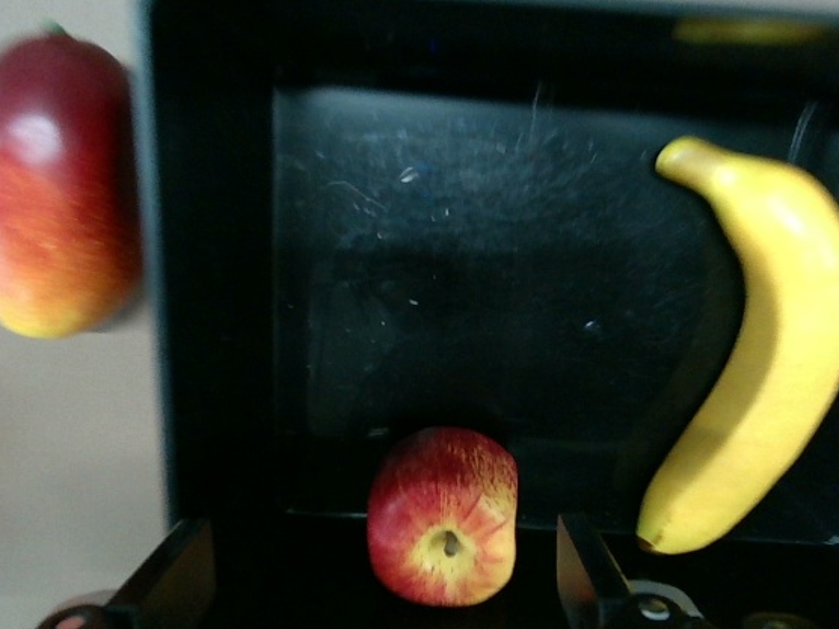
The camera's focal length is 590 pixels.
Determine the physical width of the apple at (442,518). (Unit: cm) That'd be about 6.1 cm.
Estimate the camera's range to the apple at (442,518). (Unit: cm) I'd say 22.9 cm.
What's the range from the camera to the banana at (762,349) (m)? I'd estimate 0.247 m.
